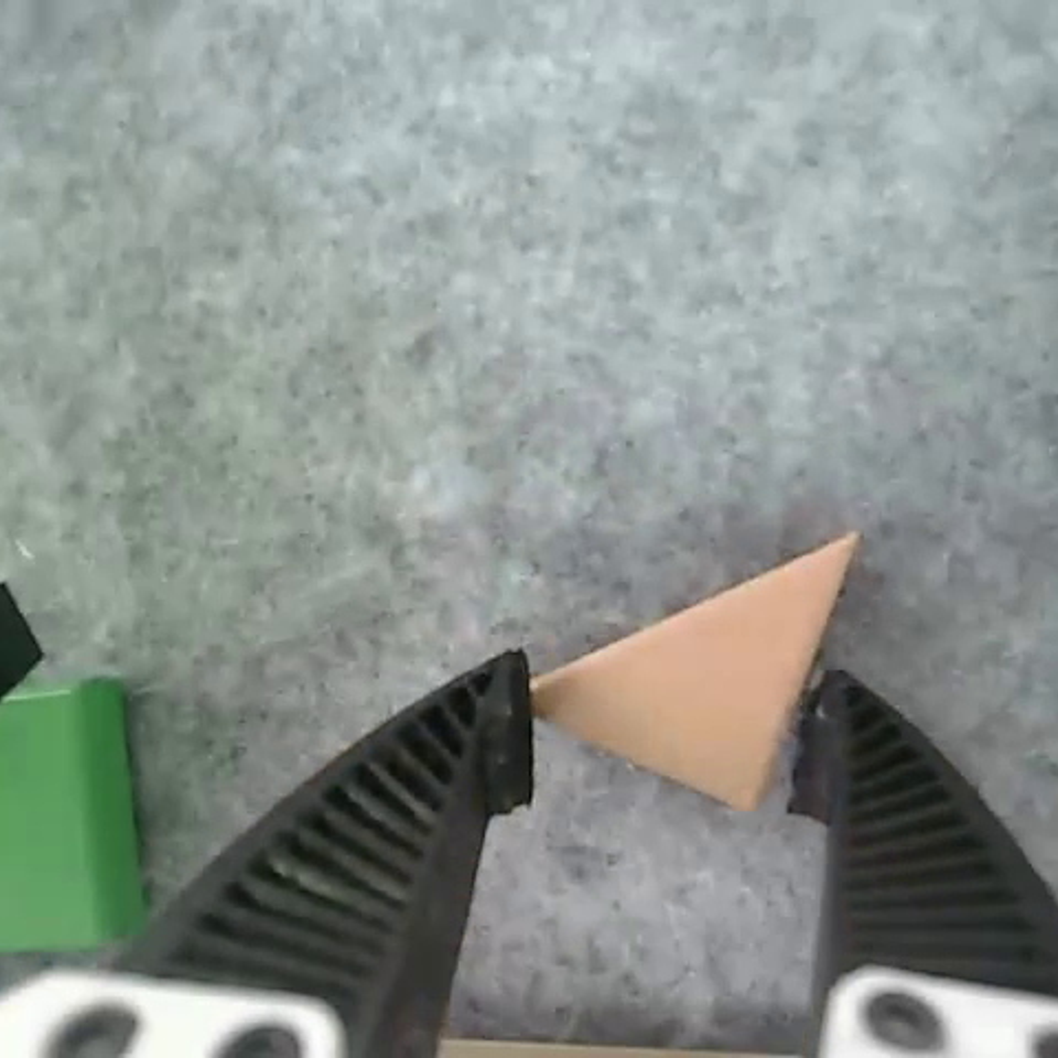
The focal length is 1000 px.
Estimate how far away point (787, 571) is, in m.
0.114
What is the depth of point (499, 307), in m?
0.134
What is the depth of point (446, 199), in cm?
13.6
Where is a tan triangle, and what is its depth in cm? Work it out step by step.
Position in the image: (695, 693)
Endpoints: (690, 609), (768, 779)
Size in the image = sqrt((768 - 690)^2 + (779 - 609)^2) = 187 px
Real size: about 2.1 cm
Depth = focal length * real size / size in the image = 1000 * 2.1 / 187 = 11.2 cm
